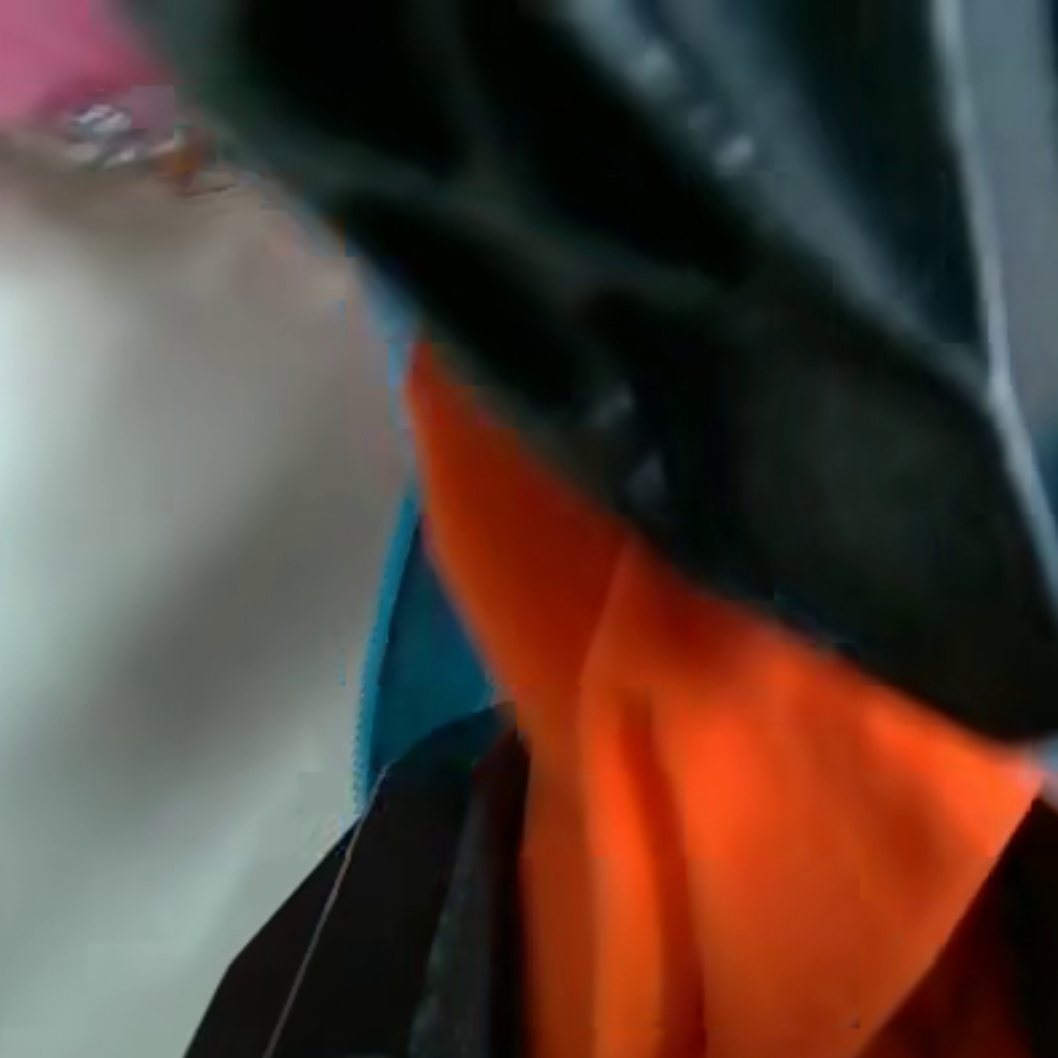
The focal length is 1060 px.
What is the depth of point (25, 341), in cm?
12.3
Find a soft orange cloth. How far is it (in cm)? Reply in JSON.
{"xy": [743, 914], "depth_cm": 6.7}
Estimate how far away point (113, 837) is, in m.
0.107
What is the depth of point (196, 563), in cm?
11.9
